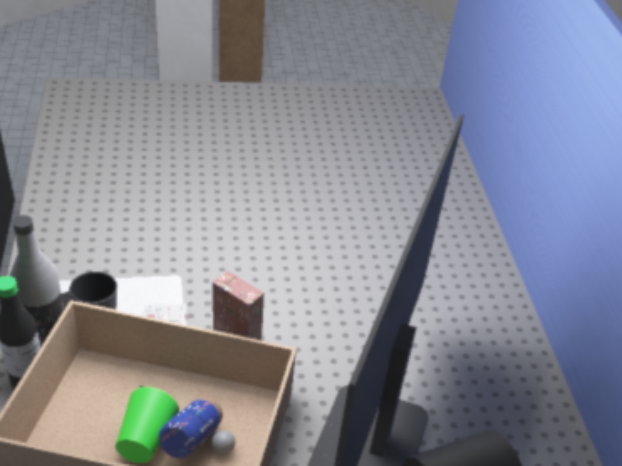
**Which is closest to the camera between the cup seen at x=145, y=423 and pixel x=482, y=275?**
cup seen at x=145, y=423

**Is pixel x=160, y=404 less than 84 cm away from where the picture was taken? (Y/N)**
N.

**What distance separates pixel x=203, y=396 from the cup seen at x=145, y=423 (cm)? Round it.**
16

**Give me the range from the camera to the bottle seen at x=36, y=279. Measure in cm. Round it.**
138

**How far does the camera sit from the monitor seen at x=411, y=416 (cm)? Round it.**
146

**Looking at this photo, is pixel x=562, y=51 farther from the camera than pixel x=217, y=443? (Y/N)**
Y.

